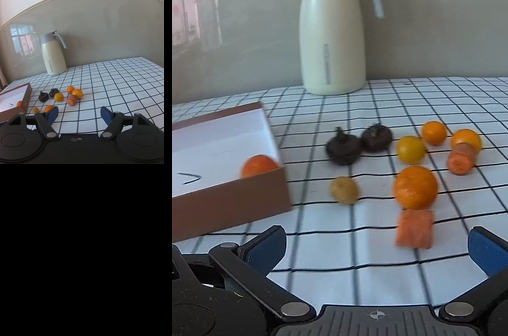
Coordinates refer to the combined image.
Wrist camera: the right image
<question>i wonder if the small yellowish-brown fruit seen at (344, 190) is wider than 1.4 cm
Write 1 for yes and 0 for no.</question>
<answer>1</answer>
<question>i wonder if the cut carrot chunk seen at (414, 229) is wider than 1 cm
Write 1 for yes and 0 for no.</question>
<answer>1</answer>
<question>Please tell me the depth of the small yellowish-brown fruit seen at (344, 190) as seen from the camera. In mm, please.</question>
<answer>I'd say 238 mm.</answer>
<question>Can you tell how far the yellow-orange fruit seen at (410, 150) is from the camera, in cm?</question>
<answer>That's 29.6 cm.</answer>
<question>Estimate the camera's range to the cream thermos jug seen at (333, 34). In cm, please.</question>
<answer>About 47.1 cm.</answer>
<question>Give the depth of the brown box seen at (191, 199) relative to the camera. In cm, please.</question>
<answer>That's 19.2 cm.</answer>
